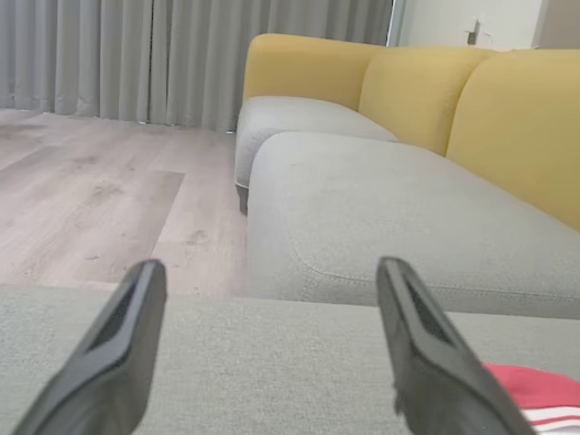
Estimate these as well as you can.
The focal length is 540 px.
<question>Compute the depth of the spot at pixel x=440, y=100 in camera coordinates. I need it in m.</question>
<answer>1.78m</answer>
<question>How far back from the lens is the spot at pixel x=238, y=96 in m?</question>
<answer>3.68m</answer>
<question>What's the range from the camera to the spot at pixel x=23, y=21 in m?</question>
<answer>3.41m</answer>
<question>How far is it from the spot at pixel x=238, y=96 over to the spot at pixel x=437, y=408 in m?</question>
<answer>3.72m</answer>
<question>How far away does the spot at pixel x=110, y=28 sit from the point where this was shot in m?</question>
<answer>3.48m</answer>
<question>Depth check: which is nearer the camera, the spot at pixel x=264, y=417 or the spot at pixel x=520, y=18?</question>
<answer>the spot at pixel x=264, y=417</answer>
